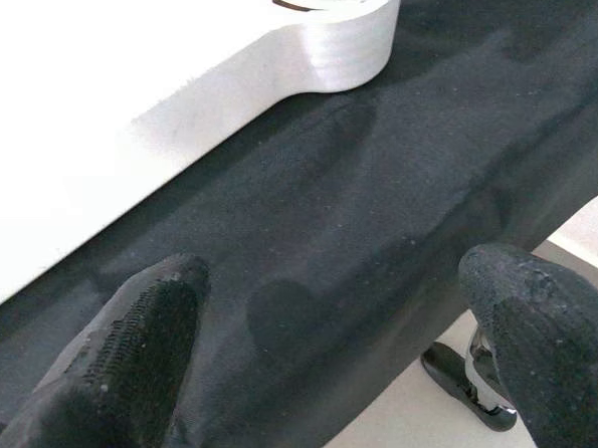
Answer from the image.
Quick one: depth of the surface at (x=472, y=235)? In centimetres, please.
Approximately 18.8 centimetres.
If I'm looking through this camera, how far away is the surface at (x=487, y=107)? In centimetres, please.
Approximately 21.1 centimetres.
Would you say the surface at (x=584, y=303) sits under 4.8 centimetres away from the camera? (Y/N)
N.
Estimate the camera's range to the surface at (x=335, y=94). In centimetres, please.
Approximately 22.0 centimetres.
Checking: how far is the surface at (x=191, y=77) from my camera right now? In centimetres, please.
Approximately 16.3 centimetres.
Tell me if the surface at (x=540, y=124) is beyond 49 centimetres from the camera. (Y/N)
N.
